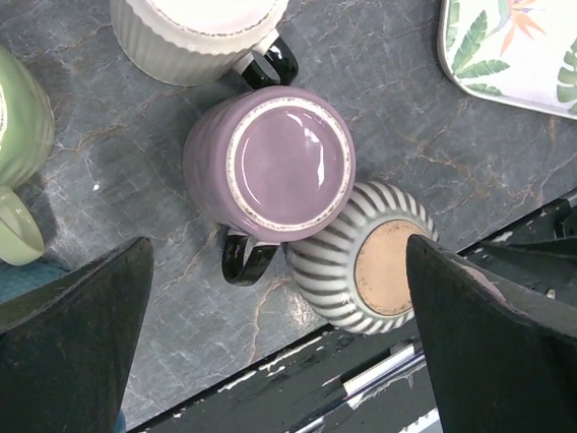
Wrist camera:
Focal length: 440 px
### Would pulling the leaf-print tray at column 568, row 15 to the right bring it closer to the centre of the photo?
No.

### Would the leaf-print tray at column 568, row 15 get closer to the centre if the camera's view shifted right?
Yes.

